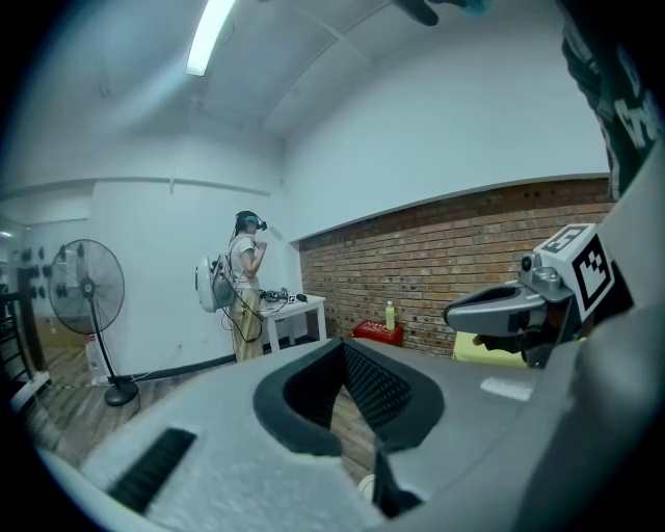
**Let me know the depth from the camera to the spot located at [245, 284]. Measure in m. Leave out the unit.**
1.07

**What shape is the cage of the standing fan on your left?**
Round

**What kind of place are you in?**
You are in an indoor room with white walls, a section of brick wall and a wood-look floor.

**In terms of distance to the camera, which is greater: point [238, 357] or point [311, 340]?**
point [311, 340]

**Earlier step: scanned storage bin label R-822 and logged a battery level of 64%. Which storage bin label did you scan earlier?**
You scanned storage bin label R-822.

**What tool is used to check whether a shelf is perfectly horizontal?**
A spirit level

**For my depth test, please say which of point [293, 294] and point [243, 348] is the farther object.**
point [293, 294]

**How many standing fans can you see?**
One

